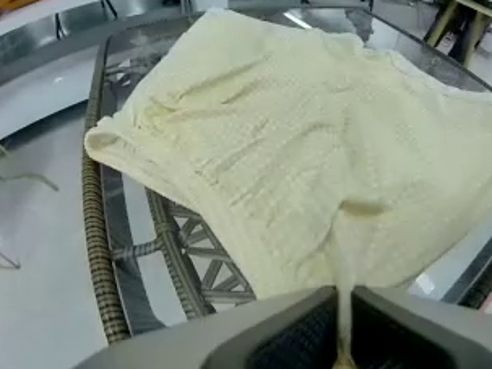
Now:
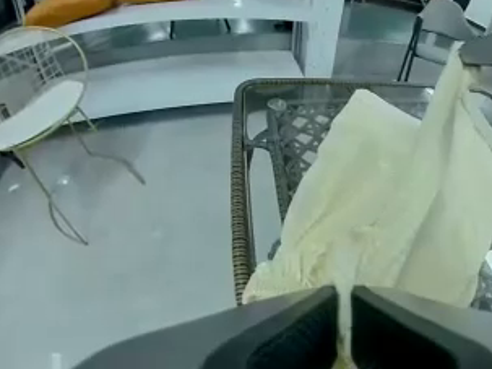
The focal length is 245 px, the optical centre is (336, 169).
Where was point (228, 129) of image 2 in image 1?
hidden
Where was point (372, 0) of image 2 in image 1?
out of view
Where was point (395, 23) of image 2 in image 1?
out of view
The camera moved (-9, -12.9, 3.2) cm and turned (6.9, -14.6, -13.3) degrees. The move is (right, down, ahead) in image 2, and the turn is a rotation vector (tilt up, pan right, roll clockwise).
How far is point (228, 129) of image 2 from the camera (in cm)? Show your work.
Same point in image 1: hidden, so can't triangulate
Depth by eye ≈ 128.4 cm
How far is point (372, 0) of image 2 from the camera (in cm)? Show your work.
Same point in image 1: out of view, so can't triangulate
Depth by eye ≈ 337.7 cm
